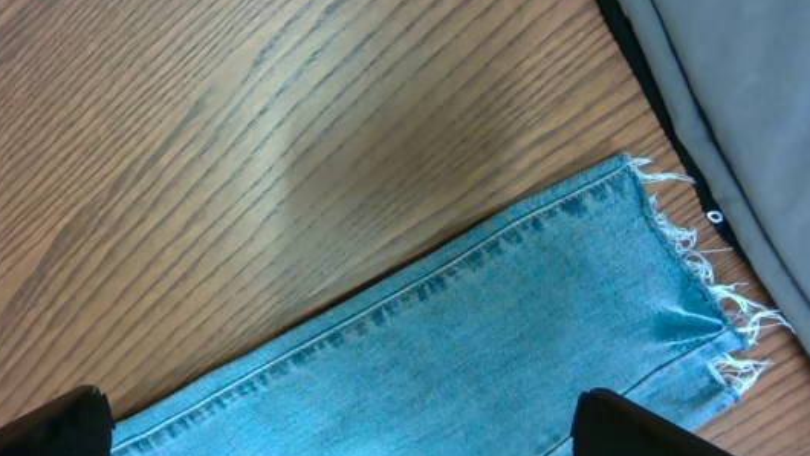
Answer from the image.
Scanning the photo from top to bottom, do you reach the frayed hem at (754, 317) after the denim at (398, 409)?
no
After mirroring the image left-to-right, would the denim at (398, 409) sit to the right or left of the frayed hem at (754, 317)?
right
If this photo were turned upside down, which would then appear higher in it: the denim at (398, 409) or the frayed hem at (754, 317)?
the denim
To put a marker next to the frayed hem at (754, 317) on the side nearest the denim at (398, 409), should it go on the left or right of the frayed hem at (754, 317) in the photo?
left
